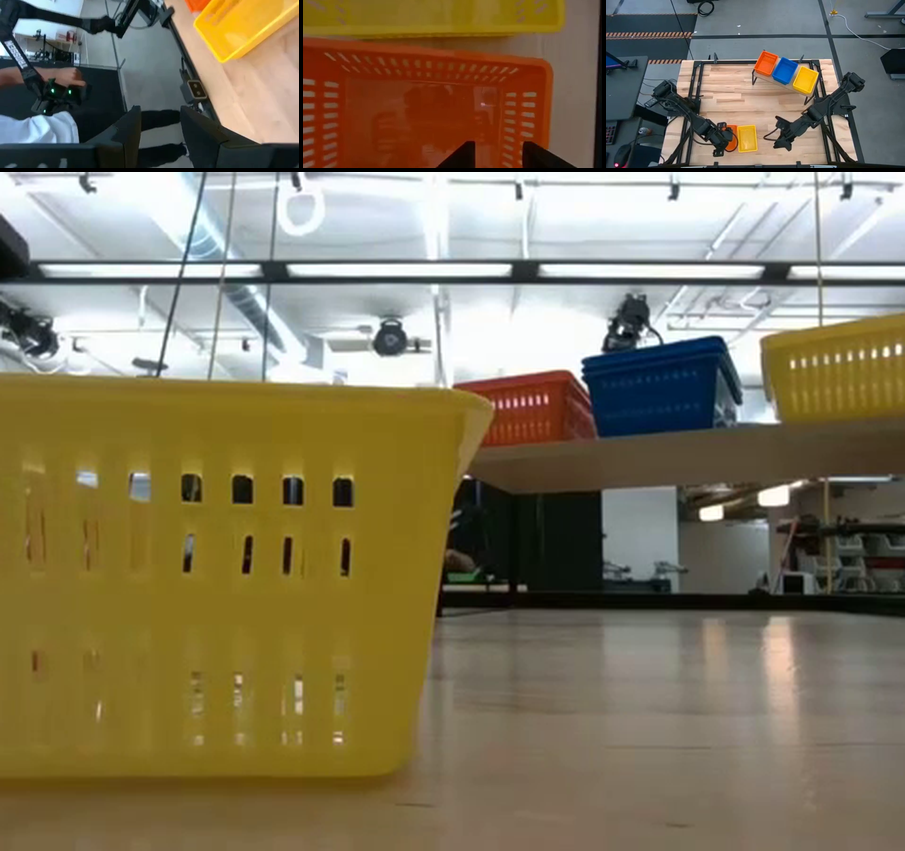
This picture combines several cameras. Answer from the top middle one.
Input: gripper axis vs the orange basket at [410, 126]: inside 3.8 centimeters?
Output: No.
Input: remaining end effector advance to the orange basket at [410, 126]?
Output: 7.2 centimeters along the approach axis.
